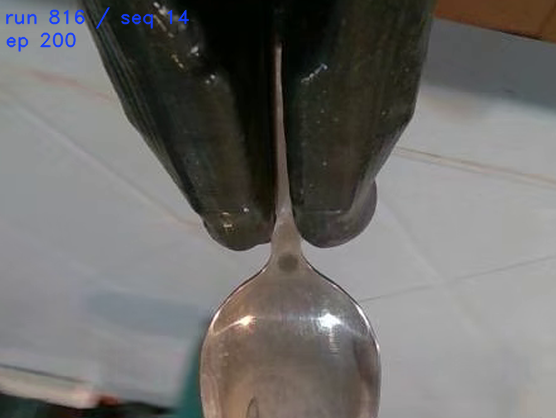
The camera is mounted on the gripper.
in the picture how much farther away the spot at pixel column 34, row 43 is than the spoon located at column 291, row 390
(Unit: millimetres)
about 77 millimeters

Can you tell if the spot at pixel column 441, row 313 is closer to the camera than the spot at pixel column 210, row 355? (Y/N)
N

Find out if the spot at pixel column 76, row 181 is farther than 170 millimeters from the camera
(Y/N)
Y

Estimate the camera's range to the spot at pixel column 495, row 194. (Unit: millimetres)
about 208 millimeters

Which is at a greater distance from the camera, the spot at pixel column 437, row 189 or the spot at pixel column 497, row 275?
the spot at pixel column 497, row 275

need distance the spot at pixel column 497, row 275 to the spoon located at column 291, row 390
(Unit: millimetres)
about 187 millimeters

